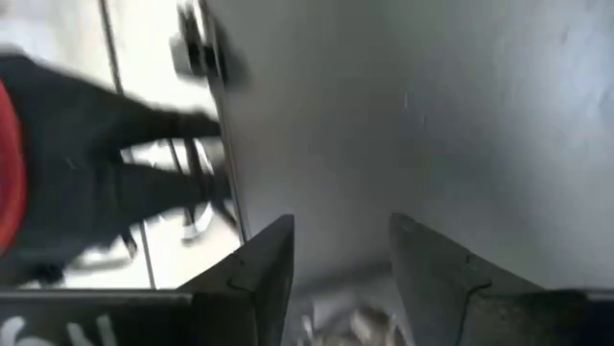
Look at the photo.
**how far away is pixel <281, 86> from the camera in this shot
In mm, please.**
342 millimetres

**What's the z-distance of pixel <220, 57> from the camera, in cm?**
38.2 centimetres

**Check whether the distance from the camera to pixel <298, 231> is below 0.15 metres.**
no

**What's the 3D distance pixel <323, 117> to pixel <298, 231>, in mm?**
126 millimetres

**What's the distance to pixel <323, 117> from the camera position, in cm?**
32.0 centimetres

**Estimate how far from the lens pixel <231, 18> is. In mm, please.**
369 millimetres

